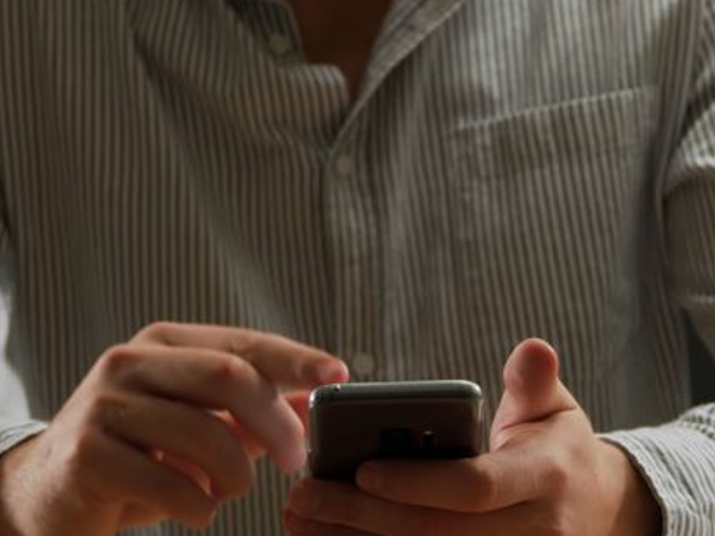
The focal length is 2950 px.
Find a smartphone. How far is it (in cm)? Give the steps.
Location: (391, 429)
Endpoints: (306, 458), (483, 396)
Apparent size = √((483 - 306)² + (458 - 396)²) = 188 px
True size ≈ 7.1 cm
Depth = focal length × true size / apparent size = 2950 × 7.1 / 188 = 111.4 cm
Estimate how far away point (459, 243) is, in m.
1.56
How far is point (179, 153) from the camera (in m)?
1.55
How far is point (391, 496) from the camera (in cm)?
113.0
